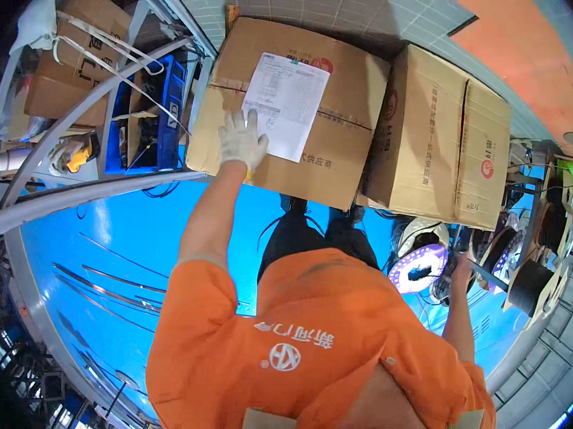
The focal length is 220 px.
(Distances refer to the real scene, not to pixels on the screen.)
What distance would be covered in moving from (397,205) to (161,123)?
0.834 m

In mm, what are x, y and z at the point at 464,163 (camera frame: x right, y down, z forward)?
(589, -167, 540)

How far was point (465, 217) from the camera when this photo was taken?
1.842ft

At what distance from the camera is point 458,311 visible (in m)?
0.353

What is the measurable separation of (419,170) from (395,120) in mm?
162

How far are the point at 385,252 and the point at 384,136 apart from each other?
2.975 feet

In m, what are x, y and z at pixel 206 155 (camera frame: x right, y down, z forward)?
(-0.245, -0.179, 0.622)

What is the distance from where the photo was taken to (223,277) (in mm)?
264

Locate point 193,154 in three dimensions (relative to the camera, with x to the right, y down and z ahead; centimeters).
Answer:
(-28.3, -17.8, 60.6)

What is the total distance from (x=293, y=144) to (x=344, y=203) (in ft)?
0.767

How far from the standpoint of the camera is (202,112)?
2.049ft

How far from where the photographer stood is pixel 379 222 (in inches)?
49.28

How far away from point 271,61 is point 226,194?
1.426 ft

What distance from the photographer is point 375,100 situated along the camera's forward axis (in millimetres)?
562

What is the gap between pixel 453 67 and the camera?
427mm

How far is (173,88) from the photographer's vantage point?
0.688 m

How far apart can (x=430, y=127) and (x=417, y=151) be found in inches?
3.85

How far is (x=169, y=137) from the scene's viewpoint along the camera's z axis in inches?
28.60
